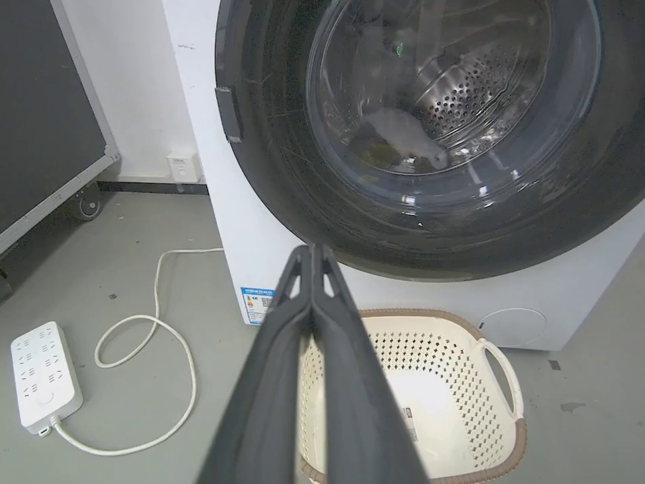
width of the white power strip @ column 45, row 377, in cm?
Probably around 11.0 cm.
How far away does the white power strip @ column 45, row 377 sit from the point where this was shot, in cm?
The depth is 60.7 cm.
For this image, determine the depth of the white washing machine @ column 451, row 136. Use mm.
The camera is 424 mm from the white washing machine @ column 451, row 136.
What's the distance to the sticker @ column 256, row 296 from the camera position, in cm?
Roughly 61.5 cm from the viewpoint.
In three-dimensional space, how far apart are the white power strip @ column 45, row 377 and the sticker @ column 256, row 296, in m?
That's roughly 0.437 m.
